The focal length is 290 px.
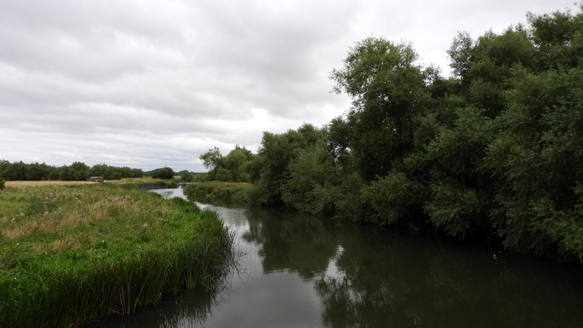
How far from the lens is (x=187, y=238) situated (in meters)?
11.0

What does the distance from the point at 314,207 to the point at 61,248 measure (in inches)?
810

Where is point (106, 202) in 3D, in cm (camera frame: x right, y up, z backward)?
(-990, -208, -1579)

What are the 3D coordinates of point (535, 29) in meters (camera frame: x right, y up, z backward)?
(13.86, 7.63, -16.69)

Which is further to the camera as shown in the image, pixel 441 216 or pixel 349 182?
pixel 349 182

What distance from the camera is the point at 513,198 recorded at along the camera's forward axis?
35.2 feet

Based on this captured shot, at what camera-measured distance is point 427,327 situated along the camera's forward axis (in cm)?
690

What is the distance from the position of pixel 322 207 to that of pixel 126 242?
16129mm

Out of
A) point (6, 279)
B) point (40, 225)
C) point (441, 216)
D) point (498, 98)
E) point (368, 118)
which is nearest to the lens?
point (6, 279)

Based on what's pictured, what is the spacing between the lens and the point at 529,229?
10064 mm

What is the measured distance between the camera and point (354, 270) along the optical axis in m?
11.3

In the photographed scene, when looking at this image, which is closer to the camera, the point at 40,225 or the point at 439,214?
the point at 40,225

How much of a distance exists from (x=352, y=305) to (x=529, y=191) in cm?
739

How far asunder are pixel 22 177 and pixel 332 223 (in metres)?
84.7

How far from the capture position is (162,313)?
7341 mm

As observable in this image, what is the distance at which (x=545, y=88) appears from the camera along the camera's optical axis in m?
10.4

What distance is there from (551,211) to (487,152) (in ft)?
12.2

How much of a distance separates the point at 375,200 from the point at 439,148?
427cm

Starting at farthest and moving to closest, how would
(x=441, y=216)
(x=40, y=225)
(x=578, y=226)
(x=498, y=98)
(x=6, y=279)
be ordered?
(x=498, y=98) > (x=441, y=216) > (x=40, y=225) > (x=578, y=226) > (x=6, y=279)

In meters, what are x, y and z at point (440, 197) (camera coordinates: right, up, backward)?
(6.91, -1.56, -13.61)

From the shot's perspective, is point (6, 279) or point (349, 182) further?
point (349, 182)

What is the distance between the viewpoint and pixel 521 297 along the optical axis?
27.9 feet

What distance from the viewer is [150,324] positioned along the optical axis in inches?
269
